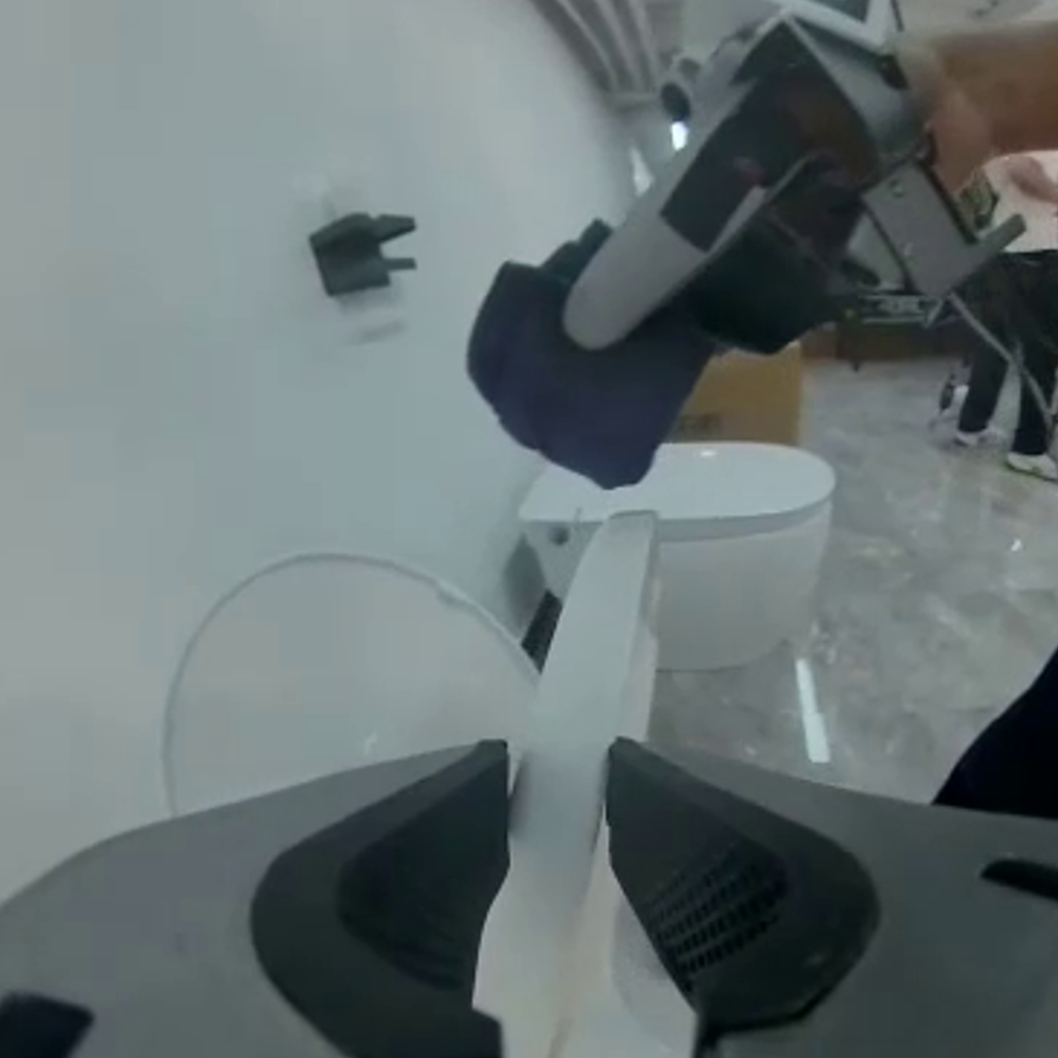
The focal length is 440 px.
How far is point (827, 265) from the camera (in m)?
0.13
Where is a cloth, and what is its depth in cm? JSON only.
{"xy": [595, 413], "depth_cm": 15.5}
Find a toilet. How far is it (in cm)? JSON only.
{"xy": [743, 508], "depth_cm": 81.3}
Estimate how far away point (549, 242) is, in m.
1.47
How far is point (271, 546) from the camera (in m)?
0.52
